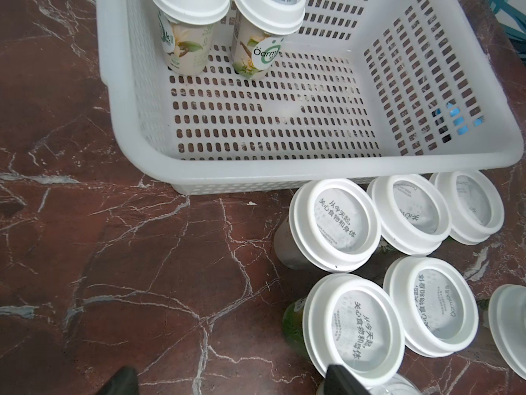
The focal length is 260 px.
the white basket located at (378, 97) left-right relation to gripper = right
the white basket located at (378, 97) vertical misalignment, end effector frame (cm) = 8.0 up
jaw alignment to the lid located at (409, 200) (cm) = 16.1 right, 0.5 up
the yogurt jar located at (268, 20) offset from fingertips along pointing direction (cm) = 23.1
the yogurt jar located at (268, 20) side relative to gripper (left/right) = right
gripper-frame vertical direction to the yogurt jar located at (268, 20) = up
